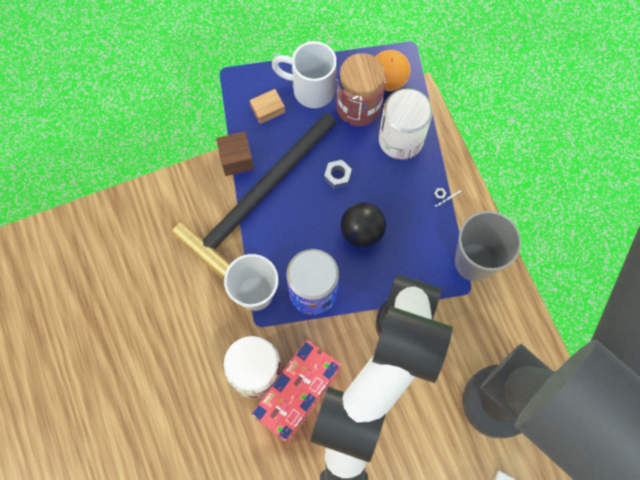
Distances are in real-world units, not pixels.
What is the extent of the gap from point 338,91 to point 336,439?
635 mm

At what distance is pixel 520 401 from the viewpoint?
2.527ft

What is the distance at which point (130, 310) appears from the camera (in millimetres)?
1202

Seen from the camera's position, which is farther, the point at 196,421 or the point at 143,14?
the point at 143,14

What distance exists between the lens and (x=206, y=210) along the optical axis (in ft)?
4.106

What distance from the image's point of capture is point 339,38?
6.801 feet

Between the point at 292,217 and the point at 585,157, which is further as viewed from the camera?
the point at 585,157

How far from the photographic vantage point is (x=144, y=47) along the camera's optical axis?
81.22 inches

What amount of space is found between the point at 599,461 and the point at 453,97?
5.362 ft

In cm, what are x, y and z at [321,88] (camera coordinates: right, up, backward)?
(0.2, 24.1, -124.4)

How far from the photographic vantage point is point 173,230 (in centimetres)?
121.4

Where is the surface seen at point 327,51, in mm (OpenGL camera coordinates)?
(12, 300, -1244)

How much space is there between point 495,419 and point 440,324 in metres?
0.435

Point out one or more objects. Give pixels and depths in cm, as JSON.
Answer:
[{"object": "can", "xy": [312, 281], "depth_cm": 110.2}, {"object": "cube", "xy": [235, 153], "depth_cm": 122.7}]

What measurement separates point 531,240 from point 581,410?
1476mm

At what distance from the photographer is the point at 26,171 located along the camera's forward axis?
6.420ft

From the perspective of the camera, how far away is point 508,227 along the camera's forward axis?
3.730 ft

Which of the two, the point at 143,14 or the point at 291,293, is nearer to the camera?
the point at 291,293
